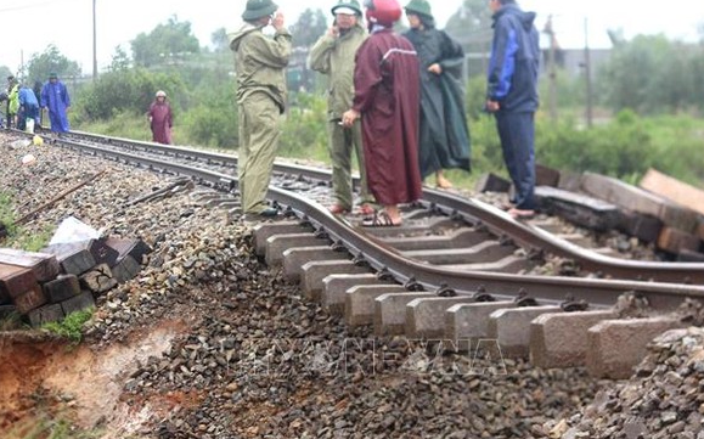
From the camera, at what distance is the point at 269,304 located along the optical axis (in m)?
4.07

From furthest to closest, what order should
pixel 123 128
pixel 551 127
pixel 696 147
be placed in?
pixel 551 127 → pixel 696 147 → pixel 123 128

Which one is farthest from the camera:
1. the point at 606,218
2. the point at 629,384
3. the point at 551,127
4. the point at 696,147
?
the point at 551,127

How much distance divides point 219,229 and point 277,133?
0.80 m

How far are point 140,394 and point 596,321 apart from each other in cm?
310

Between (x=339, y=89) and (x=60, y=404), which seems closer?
(x=60, y=404)

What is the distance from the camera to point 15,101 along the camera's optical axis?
3.29 m

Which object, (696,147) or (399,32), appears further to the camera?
(696,147)

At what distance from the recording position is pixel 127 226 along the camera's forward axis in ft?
10.9

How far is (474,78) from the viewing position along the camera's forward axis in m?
21.1

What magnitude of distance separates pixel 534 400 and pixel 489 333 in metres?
0.39

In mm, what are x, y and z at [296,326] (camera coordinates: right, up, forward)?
(-197, -376, 4050)

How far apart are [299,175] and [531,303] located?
5.14 ft

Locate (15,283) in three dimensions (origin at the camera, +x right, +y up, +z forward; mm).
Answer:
(-806, -154, 2765)

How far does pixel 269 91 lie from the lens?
14.7 feet

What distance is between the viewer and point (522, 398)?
5547 mm

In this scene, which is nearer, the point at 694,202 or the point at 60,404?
the point at 60,404

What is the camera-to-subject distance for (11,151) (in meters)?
3.32

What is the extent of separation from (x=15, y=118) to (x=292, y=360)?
4.08 ft

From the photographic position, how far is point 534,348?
5.62 meters

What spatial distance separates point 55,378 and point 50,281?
0.27 metres

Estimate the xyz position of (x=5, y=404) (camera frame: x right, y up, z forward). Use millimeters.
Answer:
(-830, -443, 2766)

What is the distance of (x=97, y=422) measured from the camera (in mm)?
3028
